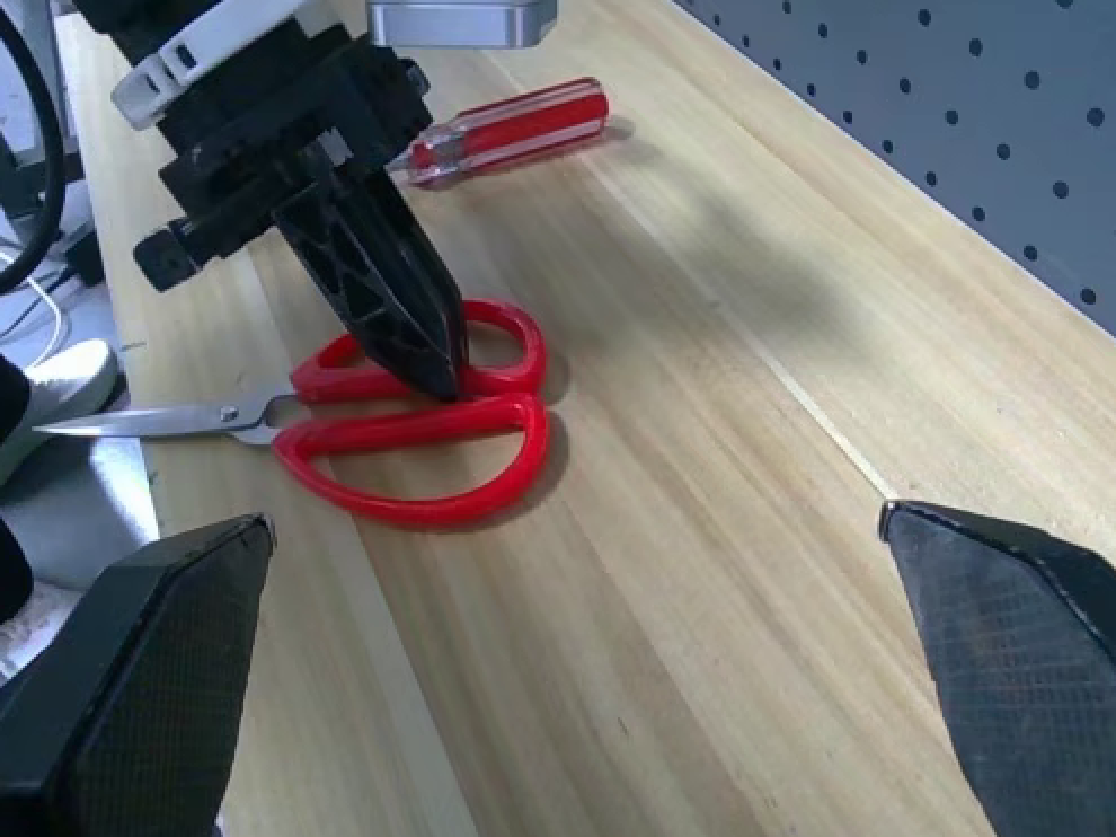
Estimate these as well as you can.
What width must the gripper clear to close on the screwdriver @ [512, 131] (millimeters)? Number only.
24
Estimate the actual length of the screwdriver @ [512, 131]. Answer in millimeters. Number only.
85
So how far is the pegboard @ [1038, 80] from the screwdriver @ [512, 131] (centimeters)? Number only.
18.0
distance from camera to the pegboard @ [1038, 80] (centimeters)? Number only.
27.0
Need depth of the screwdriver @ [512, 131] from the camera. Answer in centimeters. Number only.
34.9
